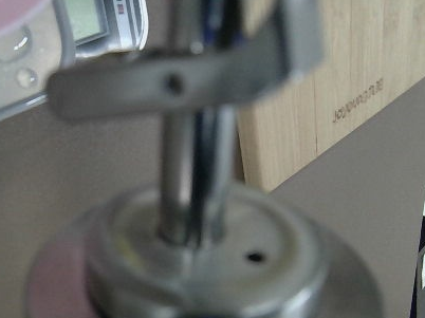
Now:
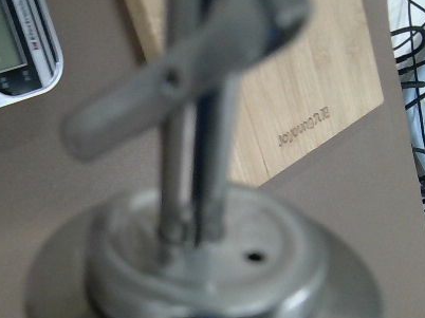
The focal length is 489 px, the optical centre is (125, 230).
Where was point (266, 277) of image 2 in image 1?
moved
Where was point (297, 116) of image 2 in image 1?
[355, 89]
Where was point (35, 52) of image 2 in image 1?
[120, 16]
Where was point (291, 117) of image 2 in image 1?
[349, 91]
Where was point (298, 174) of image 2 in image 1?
[337, 147]
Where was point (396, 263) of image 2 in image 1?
[395, 230]
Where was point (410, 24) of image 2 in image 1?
out of view
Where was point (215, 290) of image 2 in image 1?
moved
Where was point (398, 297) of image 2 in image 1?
[388, 260]
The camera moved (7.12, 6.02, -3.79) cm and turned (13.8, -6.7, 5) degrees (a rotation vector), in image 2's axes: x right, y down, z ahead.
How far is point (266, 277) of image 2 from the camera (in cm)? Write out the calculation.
Same point in image 1: it moved, so can't triangulate
Depth by eye ≈ 12.9 cm
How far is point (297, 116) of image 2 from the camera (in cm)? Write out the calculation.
Same point in image 1: (355, 89)
Lens distortion: small
Corrected for the turn = (355, 89) rotated by (-13.8, 6.7, -5) degrees = (408, 184)
Shift in x = 408 - 297 = 111 px
Pixels from centre = 408 - 125 = 283 px
Depth = (focal length × move right - pixels from centre × move ahead) / shift = (489 × 7.12 - 283 × (-3.79)) / 111 = (3481.68 - (-1072.57)) / 111 = 4554.25 / 111 = 41.0 cm
